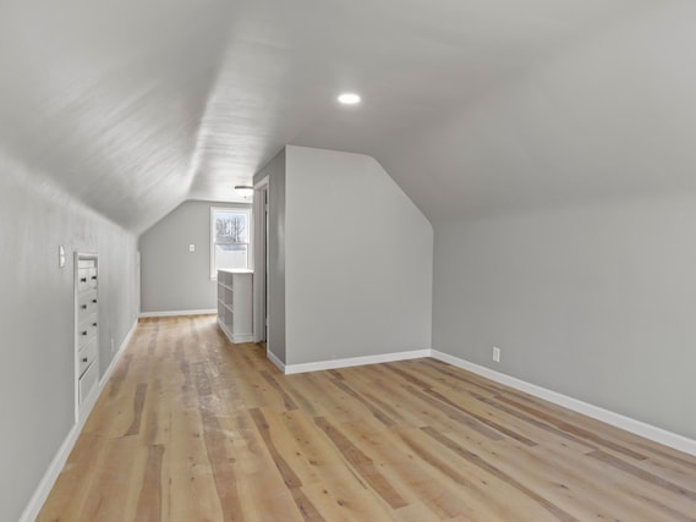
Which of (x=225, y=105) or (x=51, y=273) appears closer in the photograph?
(x=51, y=273)

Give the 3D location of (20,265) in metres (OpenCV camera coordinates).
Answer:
(-1.38, 0.02, 1.91)

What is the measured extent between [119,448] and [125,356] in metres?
2.73

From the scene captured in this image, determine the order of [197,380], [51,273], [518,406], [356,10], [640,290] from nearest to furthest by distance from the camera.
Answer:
[356,10]
[51,273]
[640,290]
[518,406]
[197,380]

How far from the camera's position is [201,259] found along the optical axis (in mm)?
8890

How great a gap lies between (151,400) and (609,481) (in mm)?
3334

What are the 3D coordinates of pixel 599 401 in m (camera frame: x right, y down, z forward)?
(1.86, 1.04, 3.19)

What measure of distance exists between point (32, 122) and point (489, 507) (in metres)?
2.52

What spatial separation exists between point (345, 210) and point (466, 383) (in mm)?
2116

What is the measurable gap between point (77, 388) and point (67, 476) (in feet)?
2.23

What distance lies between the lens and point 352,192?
15.5ft

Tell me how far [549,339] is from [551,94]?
1969 millimetres

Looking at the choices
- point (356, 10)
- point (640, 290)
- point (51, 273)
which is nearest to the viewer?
point (356, 10)

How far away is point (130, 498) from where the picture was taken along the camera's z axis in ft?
7.30

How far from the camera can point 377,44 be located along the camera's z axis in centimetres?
231

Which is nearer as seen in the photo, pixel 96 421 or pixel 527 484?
pixel 527 484

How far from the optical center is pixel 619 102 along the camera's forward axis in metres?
2.43

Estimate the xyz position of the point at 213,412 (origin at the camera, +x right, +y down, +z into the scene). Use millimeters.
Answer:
(-1023, 1156, 3404)

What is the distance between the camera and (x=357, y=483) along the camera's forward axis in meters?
2.35

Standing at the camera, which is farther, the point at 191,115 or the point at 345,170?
the point at 345,170

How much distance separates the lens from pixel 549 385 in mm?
3597

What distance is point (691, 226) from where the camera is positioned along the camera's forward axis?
2655 mm

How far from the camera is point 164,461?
261 centimetres
